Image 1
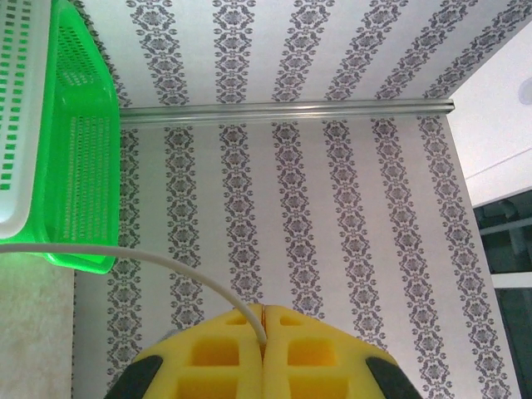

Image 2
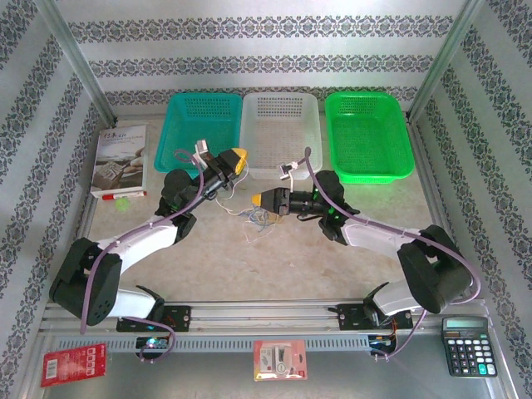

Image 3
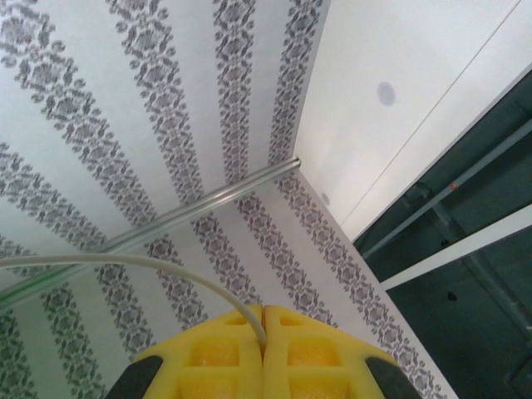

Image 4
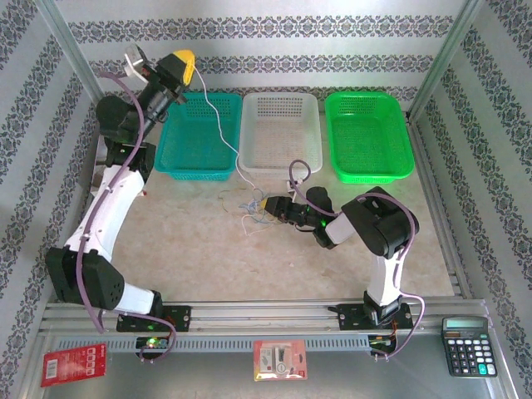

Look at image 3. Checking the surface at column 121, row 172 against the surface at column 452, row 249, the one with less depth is the surface at column 121, row 172.
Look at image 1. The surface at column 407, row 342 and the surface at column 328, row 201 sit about 36.8 cm from each other.
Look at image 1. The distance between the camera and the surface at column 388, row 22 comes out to 60.2 cm.
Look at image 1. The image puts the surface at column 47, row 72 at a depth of 38.7 cm.
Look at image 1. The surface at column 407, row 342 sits 74.0 cm from the camera.
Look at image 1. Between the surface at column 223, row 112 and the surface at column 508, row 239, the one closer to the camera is the surface at column 223, row 112.
